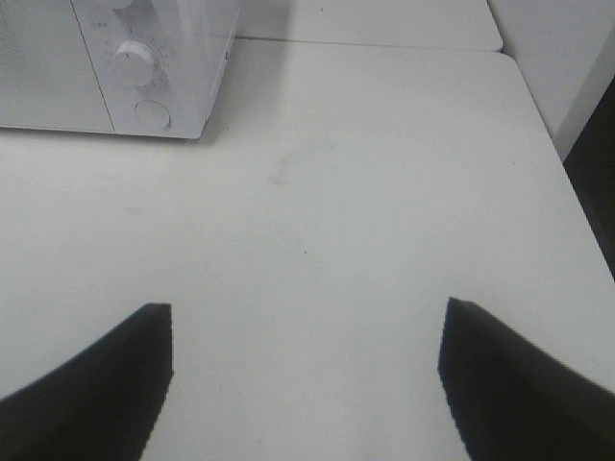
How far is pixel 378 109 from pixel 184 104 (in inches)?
9.51

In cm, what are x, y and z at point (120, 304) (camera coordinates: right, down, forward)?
(-15.9, 7.9, 40.9)

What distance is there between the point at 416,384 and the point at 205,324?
176 mm

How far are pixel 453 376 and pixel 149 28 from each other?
16.34 inches

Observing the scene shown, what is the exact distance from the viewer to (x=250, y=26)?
2.357ft

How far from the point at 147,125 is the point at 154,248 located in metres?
0.145

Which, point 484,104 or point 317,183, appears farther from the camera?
point 484,104

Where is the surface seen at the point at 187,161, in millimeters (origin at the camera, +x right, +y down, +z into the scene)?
(-131, -55, 526)

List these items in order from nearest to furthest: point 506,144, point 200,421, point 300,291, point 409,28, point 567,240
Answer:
1. point 200,421
2. point 300,291
3. point 567,240
4. point 506,144
5. point 409,28

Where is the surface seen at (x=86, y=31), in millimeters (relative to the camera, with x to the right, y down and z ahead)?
(-200, -163, 437)

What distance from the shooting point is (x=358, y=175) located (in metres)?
0.522

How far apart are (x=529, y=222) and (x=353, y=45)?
0.364 meters

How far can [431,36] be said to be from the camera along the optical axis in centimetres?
71.8

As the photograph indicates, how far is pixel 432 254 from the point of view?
1.494 ft

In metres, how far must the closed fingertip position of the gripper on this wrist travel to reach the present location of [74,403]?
0.059

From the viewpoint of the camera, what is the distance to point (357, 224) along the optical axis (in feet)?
1.563

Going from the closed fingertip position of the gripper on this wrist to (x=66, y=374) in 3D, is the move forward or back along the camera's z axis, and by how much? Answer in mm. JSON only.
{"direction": "back", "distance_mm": 36}

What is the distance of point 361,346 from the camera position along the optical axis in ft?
1.284

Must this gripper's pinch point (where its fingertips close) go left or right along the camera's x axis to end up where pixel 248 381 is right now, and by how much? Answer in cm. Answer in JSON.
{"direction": "left", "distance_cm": 4.6}

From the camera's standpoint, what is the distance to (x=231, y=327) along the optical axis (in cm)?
39.9

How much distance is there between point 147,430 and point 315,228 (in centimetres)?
37.2

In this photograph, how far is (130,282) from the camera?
424mm

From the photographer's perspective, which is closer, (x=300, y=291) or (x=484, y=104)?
(x=300, y=291)

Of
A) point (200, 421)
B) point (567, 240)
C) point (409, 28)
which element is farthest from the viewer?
point (409, 28)

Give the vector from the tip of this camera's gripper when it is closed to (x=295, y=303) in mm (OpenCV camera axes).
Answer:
(-11, 48, 294)

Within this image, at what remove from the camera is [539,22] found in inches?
24.96

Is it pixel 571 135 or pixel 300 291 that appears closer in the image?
pixel 300 291
